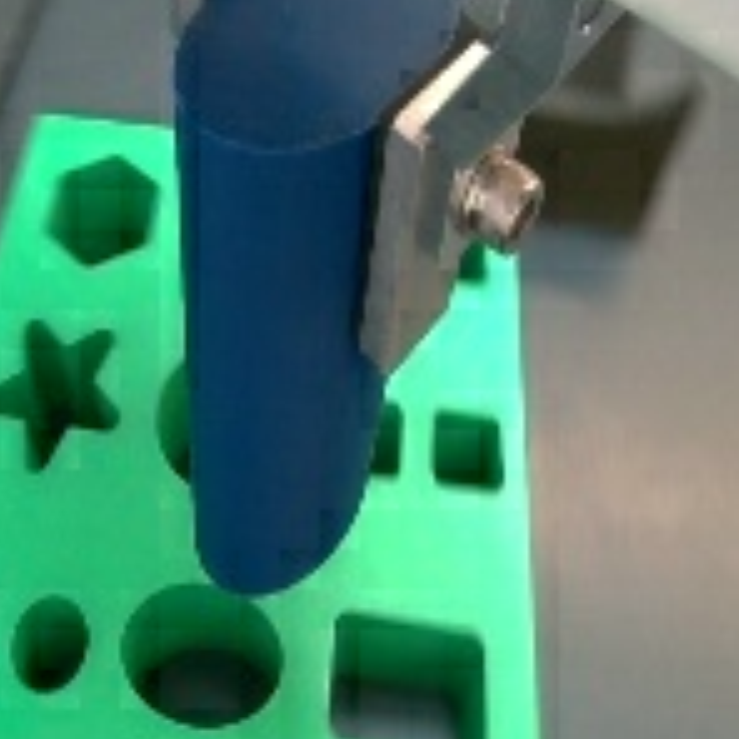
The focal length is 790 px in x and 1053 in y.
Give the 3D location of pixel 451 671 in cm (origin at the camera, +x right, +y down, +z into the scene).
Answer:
(3.0, 8.6, 30.0)

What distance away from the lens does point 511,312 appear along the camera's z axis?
0.34 meters

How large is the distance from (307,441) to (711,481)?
0.905ft

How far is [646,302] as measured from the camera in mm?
420

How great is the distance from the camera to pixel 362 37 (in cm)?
13.0

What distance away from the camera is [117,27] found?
0.47 meters

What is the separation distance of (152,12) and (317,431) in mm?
393

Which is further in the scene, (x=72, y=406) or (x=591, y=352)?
(x=591, y=352)

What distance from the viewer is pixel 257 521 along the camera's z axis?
0.565 ft

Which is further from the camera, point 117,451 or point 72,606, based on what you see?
point 117,451

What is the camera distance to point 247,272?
13.5 cm

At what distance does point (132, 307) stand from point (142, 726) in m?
0.14

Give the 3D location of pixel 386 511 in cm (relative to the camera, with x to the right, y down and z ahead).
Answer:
(0.6, 4.0, 29.5)

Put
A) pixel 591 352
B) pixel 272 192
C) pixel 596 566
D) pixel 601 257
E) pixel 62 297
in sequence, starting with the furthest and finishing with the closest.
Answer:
1. pixel 601 257
2. pixel 591 352
3. pixel 596 566
4. pixel 62 297
5. pixel 272 192

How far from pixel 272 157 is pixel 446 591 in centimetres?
18.9

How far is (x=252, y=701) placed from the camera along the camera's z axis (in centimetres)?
30.1

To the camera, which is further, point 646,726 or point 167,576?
point 646,726

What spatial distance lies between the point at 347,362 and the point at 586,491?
241 mm

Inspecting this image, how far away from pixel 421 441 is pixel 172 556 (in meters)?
0.10

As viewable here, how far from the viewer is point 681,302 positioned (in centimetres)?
42.2

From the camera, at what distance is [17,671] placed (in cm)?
25.6

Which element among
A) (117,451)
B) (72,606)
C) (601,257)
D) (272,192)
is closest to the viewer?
(272,192)

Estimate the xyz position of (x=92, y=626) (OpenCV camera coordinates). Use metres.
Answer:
(-0.097, 0.068, 0.262)
